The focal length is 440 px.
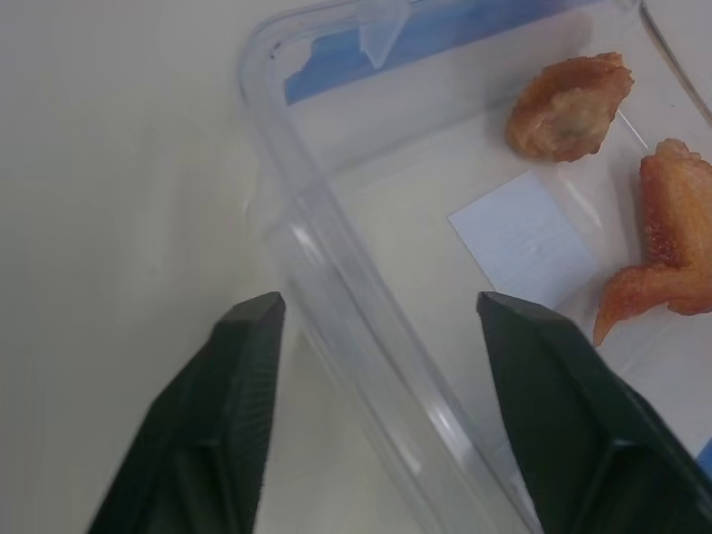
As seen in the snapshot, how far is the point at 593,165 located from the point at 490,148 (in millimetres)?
51

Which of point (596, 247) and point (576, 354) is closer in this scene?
point (576, 354)

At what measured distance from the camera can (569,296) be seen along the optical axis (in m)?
0.158

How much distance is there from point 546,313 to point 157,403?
67 millimetres

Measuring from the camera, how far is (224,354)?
70mm

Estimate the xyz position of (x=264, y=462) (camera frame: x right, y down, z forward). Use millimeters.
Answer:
(-16, 34, 77)

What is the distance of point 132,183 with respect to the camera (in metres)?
0.122

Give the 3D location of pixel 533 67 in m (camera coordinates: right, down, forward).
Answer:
(0.075, -0.085, 0.184)

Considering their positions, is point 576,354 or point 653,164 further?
point 653,164

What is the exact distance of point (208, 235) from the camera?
0.123 metres

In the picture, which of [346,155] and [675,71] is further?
[675,71]

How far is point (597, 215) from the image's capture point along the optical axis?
0.175m

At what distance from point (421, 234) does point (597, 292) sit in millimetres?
73

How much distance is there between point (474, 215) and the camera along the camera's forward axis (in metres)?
0.155

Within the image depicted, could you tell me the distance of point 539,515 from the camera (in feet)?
0.230

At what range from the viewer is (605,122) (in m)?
0.167

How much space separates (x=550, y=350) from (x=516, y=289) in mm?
86

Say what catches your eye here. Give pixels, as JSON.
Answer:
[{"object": "clear wall", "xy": [333, 290]}]
